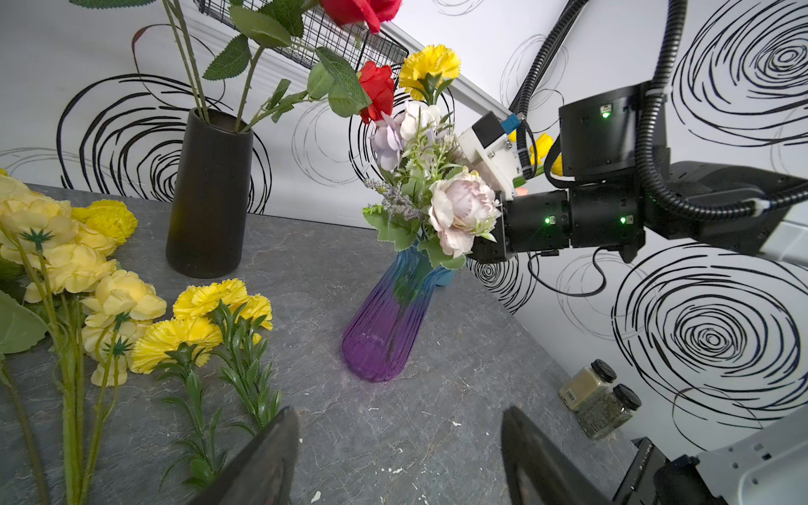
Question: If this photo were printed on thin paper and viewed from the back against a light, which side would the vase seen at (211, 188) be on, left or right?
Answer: Right.

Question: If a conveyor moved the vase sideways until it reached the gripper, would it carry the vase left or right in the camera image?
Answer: Right.

